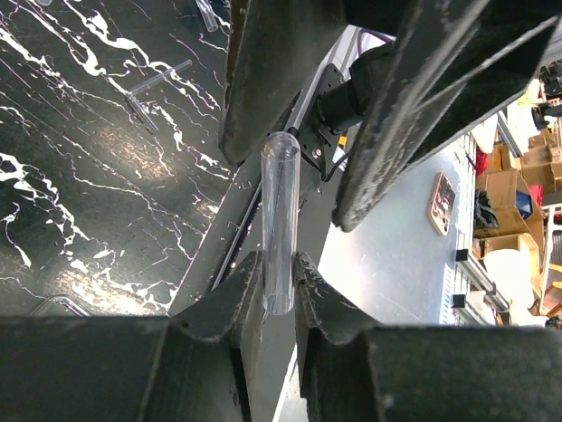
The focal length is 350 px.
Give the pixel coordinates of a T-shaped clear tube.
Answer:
(154,81)

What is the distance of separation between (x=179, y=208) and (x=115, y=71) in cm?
14.7

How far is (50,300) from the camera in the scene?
27.0cm

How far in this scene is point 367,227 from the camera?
57.1 centimetres

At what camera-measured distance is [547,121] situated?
1224mm

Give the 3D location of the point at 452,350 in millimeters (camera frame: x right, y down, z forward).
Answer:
(16, 13, 32)

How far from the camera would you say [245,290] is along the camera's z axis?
0.325 ft

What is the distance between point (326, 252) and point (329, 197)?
0.081m

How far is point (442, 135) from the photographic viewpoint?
11.3cm

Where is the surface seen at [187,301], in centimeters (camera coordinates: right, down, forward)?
(-9.3, 9.0, 35.2)

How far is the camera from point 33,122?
0.946 feet

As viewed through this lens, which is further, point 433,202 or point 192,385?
point 433,202

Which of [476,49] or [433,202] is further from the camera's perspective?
[433,202]

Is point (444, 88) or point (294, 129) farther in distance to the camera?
point (294, 129)

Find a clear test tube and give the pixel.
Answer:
(279, 221)

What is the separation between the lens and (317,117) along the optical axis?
1.728 ft

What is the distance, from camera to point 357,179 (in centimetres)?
9.4

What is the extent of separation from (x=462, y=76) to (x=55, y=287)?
305 millimetres

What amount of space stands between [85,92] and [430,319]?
0.641m
